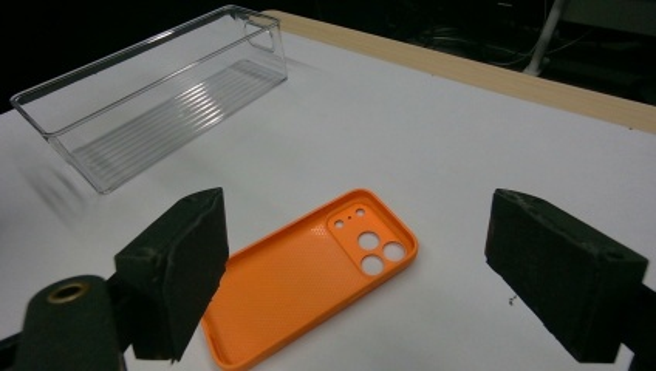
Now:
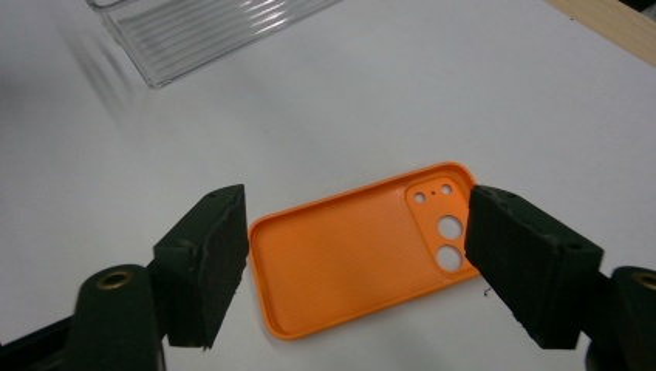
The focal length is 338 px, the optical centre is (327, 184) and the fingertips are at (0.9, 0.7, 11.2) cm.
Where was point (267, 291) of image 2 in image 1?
[215, 334]
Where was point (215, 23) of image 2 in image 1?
[157, 134]
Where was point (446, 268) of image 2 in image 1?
[372, 274]
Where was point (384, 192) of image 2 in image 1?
[308, 226]
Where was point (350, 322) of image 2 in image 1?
[291, 342]
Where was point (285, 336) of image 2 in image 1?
[234, 365]
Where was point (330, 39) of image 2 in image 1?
[255, 123]
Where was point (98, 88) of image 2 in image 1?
[54, 207]
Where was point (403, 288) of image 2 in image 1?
[335, 299]
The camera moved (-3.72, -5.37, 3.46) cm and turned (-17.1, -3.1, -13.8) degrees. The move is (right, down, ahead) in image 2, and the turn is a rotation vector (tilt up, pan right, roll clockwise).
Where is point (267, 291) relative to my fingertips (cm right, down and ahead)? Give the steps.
Match in image 1: (215, 334)
Lens distortion: small
With the camera's turn undone = (215, 334) rotated by (17.1, 3.1, 13.8) degrees = (224, 198)
Shift in y = 198 - 291 = -93 px
Pixels from centre = 198 - 184 = 14 px
Depth = (focal length * move down - pixels from centre * move ahead) / shift = (338 * (-5.37) - 14 * 3.46) / (-93) = (-1815.06 - 48.44) / (-93) = -1863.5 / (-93) = 20.0 cm
Right of the camera = (x - centre x) * depth / focal length = (267 - 327) * 20.0 / 338 = -3.6 cm
Down from the camera = (y - centre y) * depth / focal length = (291 - 184) * 20.0 / 338 = 6.3 cm
Offset = (right, down, depth) - fingertips = (-3.6, 6.3, 20.0) - (0.9, 0.7, 11.2) = (-4.5, 5.6, 8.8) cm
Would the fingertips close on that exact spot? no
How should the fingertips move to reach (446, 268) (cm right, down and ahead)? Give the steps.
Match in image 1: (372, 274)
Lens distortion: small
With the camera's turn undone = (372, 274) rotated by (17.1, 3.1, 13.8) degrees = (378, 182)
Shift in y = 182 - 268 = -86 px
Pixels from centre = 182 - 184 = -2 px
Depth = (focal length * move down - pixels from centre * move ahead) / shift = (338 * (-5.37) - (-2) * 3.46) / (-86) = (-1815.06 - (-6.92)) / (-86) = -1808.14 / (-86) = 21.0 cm
Right of the camera = (x - centre x) * depth / focal length = (446 - 327) * 21.0 / 338 = 7.4 cm
Down from the camera = (y - centre y) * depth / focal length = (268 - 184) * 21.0 / 338 = 5.2 cm
Offset = (right, down, depth) - fingertips = (7.4, 5.2, 21.0) - (0.9, 0.7, 11.2) = (6.5, 4.5, 9.8) cm
Would the fingertips close on that exact spot? no
